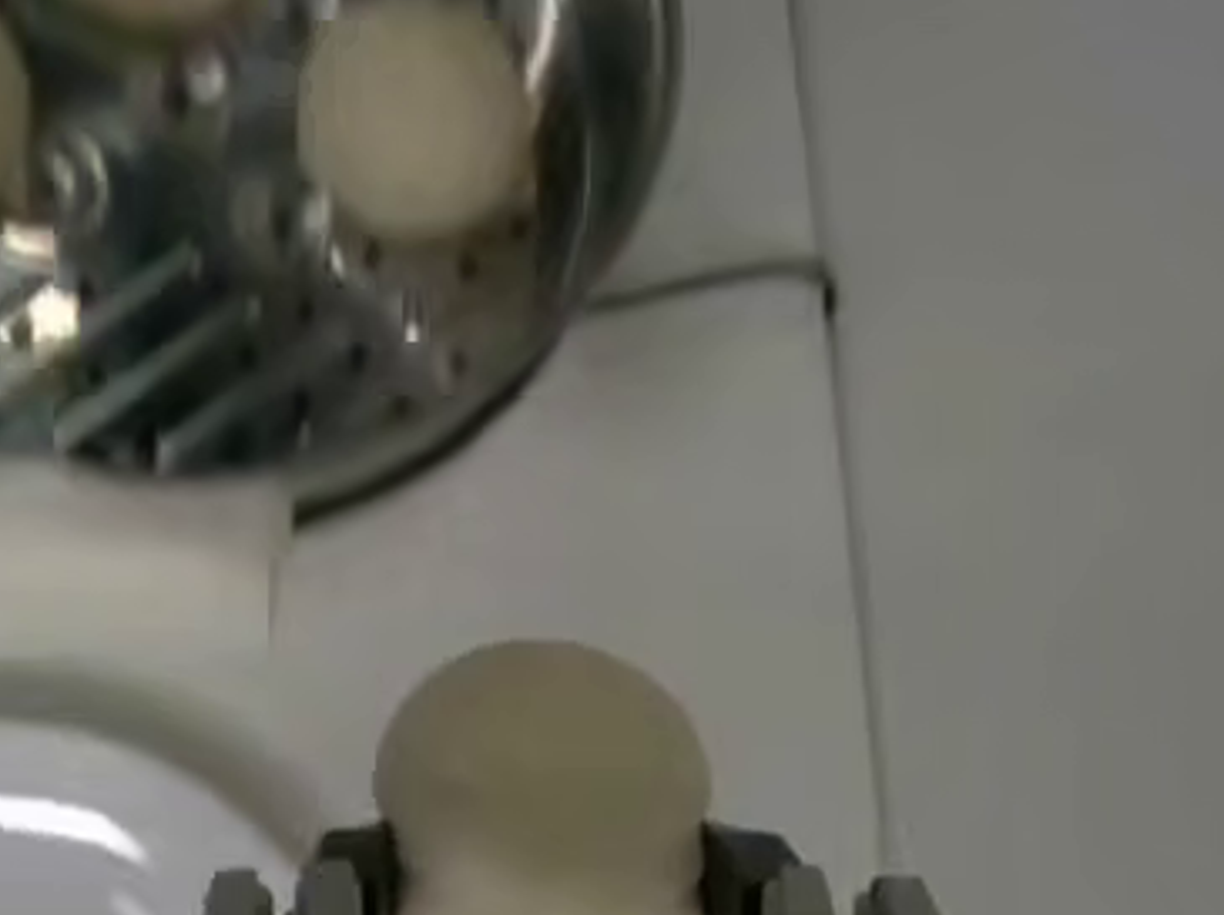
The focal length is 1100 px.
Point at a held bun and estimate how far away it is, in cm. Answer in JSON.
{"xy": [541, 772], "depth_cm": 22.6}
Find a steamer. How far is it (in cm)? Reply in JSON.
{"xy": [518, 269], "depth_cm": 36.7}
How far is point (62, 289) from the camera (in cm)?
33.8
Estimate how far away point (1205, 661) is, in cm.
53.5
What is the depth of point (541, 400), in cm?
51.1
